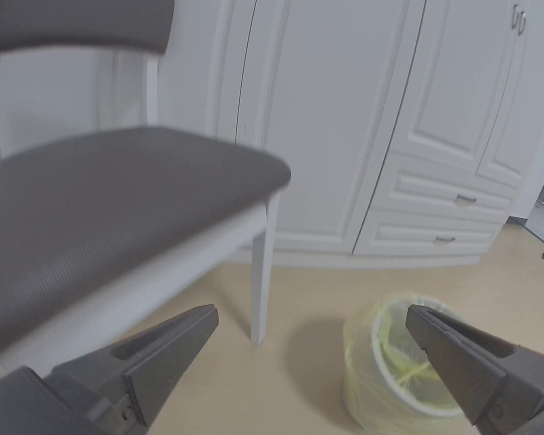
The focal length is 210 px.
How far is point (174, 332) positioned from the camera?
7.3 cm

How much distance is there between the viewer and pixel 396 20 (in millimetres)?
318

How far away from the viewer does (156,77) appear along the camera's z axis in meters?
0.390

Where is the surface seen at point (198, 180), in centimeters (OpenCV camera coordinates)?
(-6.4, -3.1, 18.0)

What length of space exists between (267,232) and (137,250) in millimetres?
206

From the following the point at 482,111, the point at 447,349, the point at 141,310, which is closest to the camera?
the point at 447,349

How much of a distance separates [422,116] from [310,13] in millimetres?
391

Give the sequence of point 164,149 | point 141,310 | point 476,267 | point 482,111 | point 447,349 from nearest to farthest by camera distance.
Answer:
point 447,349, point 141,310, point 164,149, point 482,111, point 476,267

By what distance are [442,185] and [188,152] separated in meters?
0.719

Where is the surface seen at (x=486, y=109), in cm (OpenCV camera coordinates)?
(66.2, -34.5, 39.4)

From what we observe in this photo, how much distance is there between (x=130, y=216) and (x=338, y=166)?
1.650 feet

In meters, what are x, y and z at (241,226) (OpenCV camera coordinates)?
(-0.036, 0.011, 0.246)

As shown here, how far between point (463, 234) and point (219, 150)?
95.6 centimetres

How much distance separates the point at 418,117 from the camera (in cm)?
44.2

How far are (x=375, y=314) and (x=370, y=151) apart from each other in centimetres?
40.8

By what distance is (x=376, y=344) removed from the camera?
256mm

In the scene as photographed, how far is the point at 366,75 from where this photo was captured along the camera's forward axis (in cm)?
40.2

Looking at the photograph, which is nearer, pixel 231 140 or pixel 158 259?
pixel 158 259

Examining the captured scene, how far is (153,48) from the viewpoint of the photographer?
0.341m

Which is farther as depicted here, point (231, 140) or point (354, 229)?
point (354, 229)

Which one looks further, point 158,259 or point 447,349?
point 158,259

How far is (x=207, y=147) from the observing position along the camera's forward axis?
0.272m

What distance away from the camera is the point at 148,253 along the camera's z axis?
0.421 ft
